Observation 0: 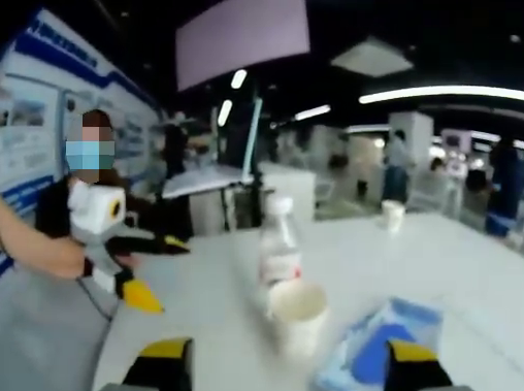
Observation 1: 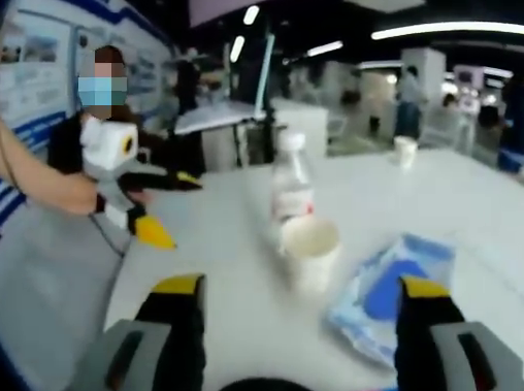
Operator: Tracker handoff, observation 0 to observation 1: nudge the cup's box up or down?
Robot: up
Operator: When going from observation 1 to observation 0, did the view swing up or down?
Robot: up
